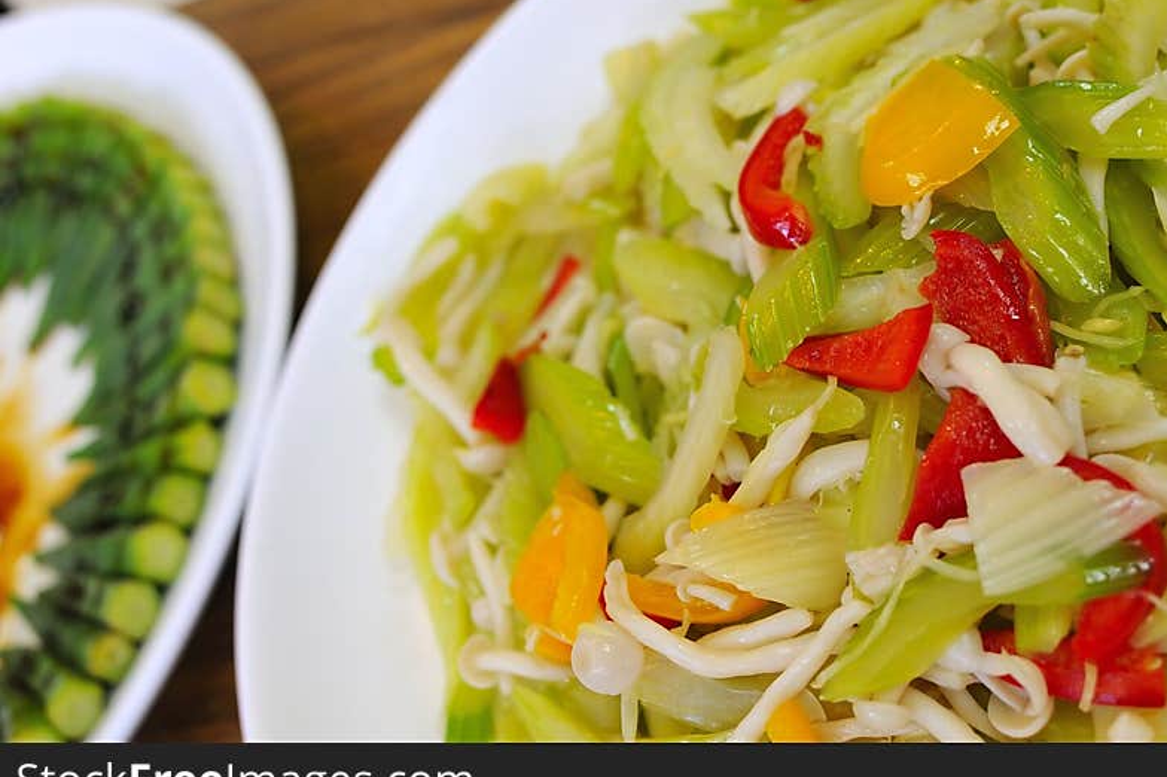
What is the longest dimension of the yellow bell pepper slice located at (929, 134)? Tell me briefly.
1.1 inches, roughly.
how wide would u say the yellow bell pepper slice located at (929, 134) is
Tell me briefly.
About 0.8 inches, judging by the image.
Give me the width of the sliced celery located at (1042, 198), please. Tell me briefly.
It's about 0.6 inches across.
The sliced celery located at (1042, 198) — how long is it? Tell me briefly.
Best guess, 1.8 inches.
